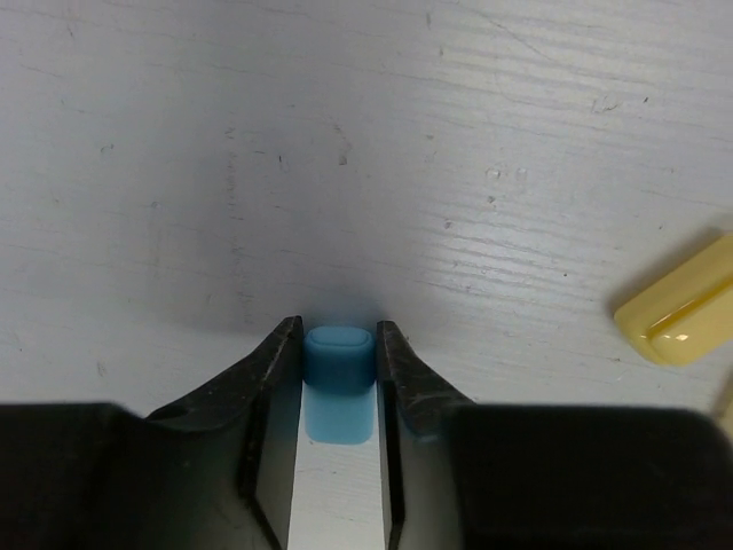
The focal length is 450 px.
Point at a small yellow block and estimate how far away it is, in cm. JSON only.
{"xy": [678, 320], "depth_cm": 12.5}
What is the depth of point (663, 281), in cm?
13.1
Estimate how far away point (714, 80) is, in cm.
11.1
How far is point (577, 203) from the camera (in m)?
0.13
